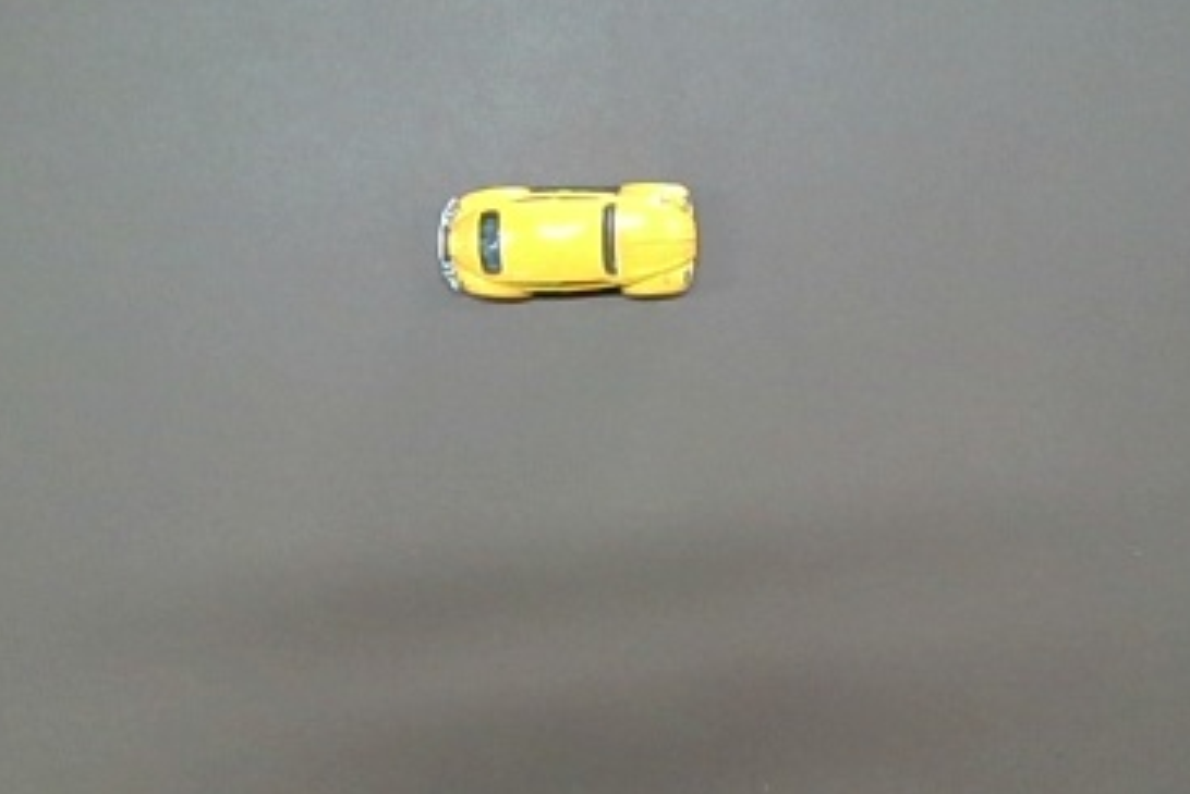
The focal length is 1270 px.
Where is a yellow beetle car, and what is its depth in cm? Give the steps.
Position in the image: (514, 243)
Edge pixels: (439, 244), (694, 239)
Apparent size = sqrt((694 - 439)^2 + (244 - 239)^2) = 255 px
Actual size: about 10.9 cm
Depth = focal length * actual size / apparent size = 1270 * 10.9 / 255 = 54.3 cm
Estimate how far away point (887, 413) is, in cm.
57.5
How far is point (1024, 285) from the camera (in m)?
0.566
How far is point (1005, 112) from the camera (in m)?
0.551
